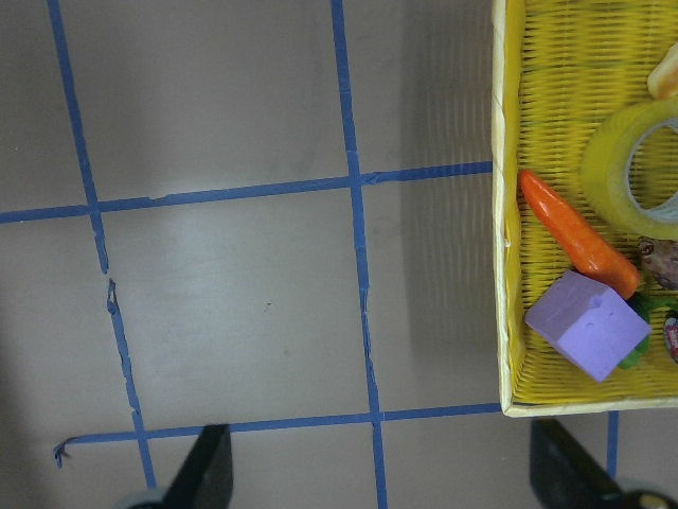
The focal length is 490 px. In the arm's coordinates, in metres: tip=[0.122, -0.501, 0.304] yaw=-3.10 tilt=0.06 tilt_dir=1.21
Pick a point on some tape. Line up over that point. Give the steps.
Tape: pixel (612, 145)
Going straight down, the gripper lands at: (363, 266)
Offset right in the picture ≈ 0.197 m
Offset up in the picture ≈ 0.102 m
Picture right, in the arm's axes = (cos(yaw), sin(yaw)) = (cos(-3.10), sin(-3.10)) = (-0.999, -0.042)
Picture up, in the arm's axes = (-sin(yaw), cos(yaw)) = (0.042, -0.999)
Move = offset right × picture right + offset up × picture up = 0.197 × (-0.999, -0.042) + 0.102 × (0.042, -0.999) = (-0.193, -0.110) m
Target = tip + move = (0.122, -0.501) + (-0.193, -0.110) = (-0.071, -0.611) m
Length of the move = √((-0.193)² + (-0.110)²) = 0.222 m
Lined up before moving (within 0.02 m)? 0.222 ≥ 0.02, so no
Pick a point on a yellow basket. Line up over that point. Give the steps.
Yellow basket: pixel (575, 63)
Going straight down, the gripper lands at: (363, 266)
Offset right in the picture ≈ 0.180 m
Offset up in the picture ≈ 0.173 m
Picture right, in the arm's axes = (cos(yaw), sin(yaw)) = (cos(-3.10), sin(-3.10)) = (-0.999, -0.042)
Picture up, in the arm's axes = (-sin(yaw), cos(yaw)) = (0.042, -0.999)
Move = offset right × picture right + offset up × picture up = 0.180 × (-0.999, -0.042) + 0.173 × (0.042, -0.999) = (-0.173, -0.180) m
Target = tip + move = (0.122, -0.501) + (-0.173, -0.180) = (-0.051, -0.681) m
Length of the move = √((-0.173)² + (-0.180)²) = 0.250 m
Lined up before moving (within 0.02 m)? 0.250 ≥ 0.02, so no
